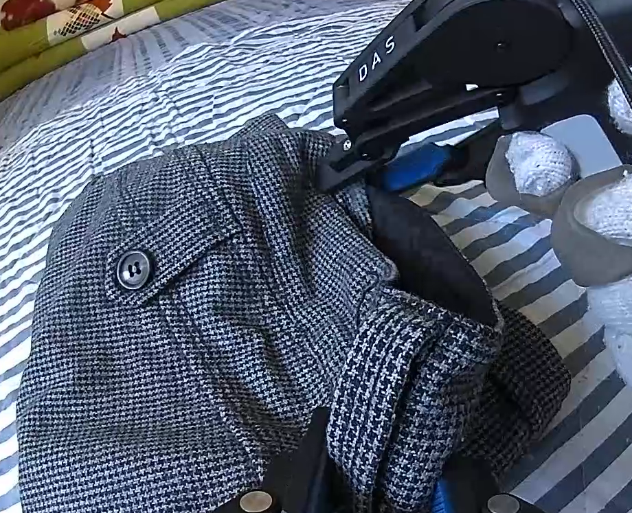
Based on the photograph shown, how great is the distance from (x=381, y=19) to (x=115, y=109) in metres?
0.532

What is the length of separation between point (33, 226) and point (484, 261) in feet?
1.603

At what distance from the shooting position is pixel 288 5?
97.6cm

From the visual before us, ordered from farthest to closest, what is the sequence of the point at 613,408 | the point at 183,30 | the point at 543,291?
the point at 183,30, the point at 543,291, the point at 613,408

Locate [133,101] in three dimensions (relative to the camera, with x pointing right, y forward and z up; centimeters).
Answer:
(-31.6, 64.6, 26.8)

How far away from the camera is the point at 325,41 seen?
0.684 metres

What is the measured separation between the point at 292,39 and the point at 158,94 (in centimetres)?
26.3

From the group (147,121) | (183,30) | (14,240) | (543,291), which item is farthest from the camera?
(183,30)

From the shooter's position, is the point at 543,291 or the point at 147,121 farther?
the point at 147,121

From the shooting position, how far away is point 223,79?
62.1 centimetres

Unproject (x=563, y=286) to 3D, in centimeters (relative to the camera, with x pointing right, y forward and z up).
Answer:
(16.4, 24.9, -1.6)

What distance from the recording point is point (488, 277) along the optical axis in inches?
10.44

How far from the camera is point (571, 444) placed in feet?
0.579

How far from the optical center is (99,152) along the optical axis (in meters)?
0.529

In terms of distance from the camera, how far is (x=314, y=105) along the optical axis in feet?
1.606

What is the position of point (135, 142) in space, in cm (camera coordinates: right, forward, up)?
(-24.3, 51.9, 15.6)

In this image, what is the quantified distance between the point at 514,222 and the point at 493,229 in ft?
0.067

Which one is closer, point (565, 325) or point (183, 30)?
point (565, 325)

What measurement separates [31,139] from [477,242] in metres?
0.822

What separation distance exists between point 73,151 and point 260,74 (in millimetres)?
308

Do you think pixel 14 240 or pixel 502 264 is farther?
pixel 14 240

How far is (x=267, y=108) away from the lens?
0.506 meters

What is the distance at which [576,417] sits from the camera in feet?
0.612
